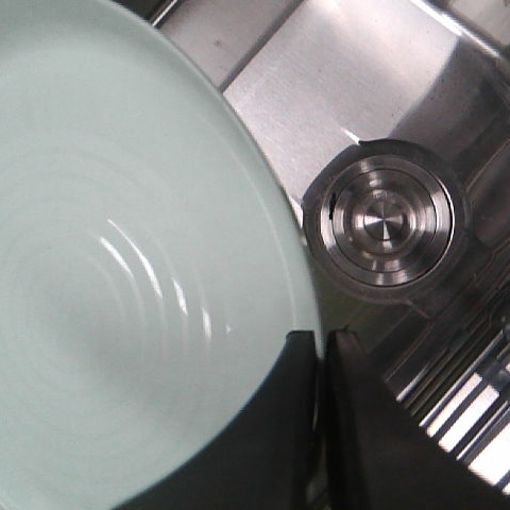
**Splitting the image down the middle and listing items per half, on which half's list, left or right, does the round drain appear?**
Right.

**Which side edge of the image is the round drain not close to, left or right?**
Left.

